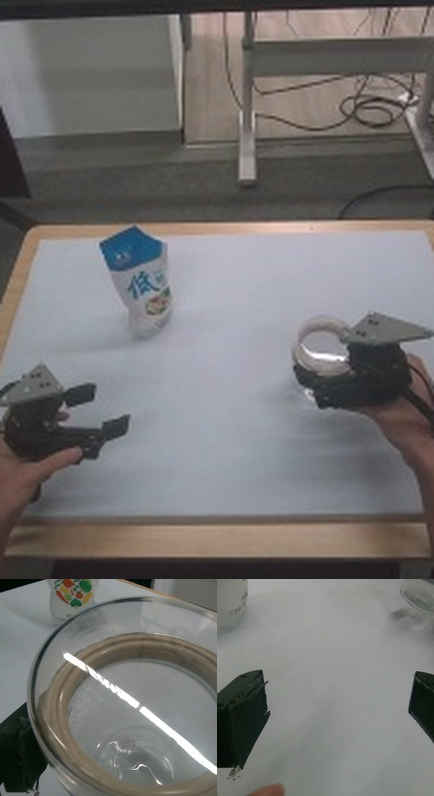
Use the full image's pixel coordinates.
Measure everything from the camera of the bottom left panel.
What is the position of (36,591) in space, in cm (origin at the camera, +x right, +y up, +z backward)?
(-15.5, 21.0, -44.0)

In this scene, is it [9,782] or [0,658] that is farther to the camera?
[0,658]

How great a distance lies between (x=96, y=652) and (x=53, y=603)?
0.751ft

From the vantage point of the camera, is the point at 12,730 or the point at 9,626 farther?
the point at 9,626

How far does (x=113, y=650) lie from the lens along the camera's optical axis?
12.5 cm

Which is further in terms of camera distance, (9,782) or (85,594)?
(85,594)

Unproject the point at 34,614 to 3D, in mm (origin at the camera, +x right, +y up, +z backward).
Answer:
(-136, 134, -373)

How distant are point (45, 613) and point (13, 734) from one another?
1.158 feet

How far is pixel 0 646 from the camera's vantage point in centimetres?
31.1

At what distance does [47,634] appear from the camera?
0.33m

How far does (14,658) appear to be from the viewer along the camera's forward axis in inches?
11.42

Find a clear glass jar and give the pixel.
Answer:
[155,701]

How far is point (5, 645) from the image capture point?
31.3 cm

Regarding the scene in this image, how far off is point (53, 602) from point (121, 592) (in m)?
0.18

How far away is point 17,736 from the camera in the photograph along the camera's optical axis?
6.7cm

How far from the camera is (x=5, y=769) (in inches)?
2.76

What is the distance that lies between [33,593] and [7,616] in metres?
0.10

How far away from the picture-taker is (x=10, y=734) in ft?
0.22
